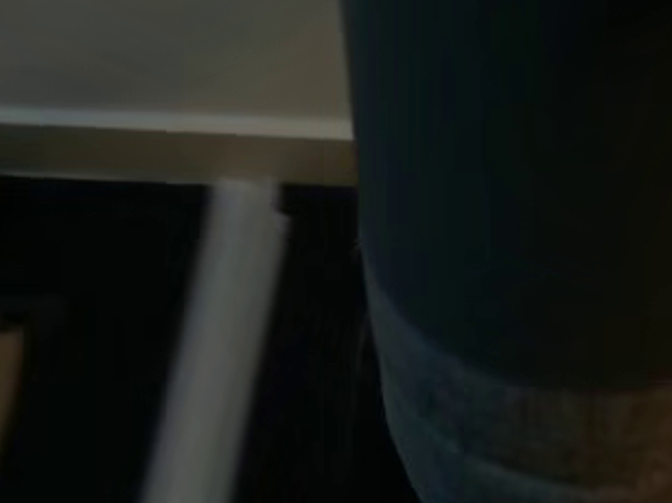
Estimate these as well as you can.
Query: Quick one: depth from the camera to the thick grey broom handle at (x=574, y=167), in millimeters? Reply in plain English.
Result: Along the camera's viewing axis, the thick grey broom handle at (x=574, y=167) is 45 mm out.
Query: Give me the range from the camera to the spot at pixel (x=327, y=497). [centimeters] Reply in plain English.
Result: The depth of the spot at pixel (x=327, y=497) is 6.6 cm.
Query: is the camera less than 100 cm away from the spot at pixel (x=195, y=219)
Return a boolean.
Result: True
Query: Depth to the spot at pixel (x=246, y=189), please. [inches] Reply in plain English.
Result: In camera coordinates, the spot at pixel (x=246, y=189) has a depth of 33.2 in.
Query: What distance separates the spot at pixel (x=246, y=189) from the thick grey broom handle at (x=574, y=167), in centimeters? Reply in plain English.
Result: The 3D distance between the spot at pixel (x=246, y=189) and the thick grey broom handle at (x=574, y=167) comes to 80.6 cm.
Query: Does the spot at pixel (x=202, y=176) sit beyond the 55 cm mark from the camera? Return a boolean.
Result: True
